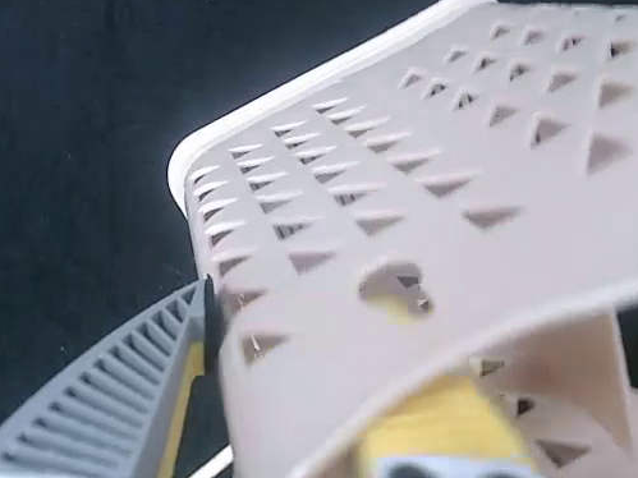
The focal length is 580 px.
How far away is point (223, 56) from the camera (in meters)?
0.241

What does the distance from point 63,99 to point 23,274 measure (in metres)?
0.076

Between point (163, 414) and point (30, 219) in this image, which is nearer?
point (163, 414)

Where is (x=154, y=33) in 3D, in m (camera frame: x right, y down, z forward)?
(-0.070, -0.088, 0.240)

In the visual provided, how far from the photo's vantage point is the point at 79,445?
0.082 metres

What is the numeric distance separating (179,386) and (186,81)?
16.7 cm

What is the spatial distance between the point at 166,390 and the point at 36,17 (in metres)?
0.209

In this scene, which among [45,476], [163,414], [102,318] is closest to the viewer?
[45,476]

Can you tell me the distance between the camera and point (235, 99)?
24.2cm

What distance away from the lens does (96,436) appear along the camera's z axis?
84 millimetres

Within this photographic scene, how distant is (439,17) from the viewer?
241mm

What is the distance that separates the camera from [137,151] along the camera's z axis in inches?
9.42

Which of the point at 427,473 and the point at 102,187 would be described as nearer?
the point at 427,473

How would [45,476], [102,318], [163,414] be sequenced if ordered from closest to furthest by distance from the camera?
[45,476]
[163,414]
[102,318]

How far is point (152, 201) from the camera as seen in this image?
0.782 ft

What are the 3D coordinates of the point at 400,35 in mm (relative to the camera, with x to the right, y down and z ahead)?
(34, -85, 241)

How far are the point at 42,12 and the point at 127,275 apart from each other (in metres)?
0.120

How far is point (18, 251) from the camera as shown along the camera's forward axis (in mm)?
236

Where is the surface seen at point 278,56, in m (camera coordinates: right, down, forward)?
(-0.017, -0.077, 0.242)

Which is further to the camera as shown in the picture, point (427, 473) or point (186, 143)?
point (186, 143)

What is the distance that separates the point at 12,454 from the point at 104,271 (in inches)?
6.54

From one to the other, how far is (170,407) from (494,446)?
0.052 meters

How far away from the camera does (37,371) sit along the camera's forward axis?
235 mm
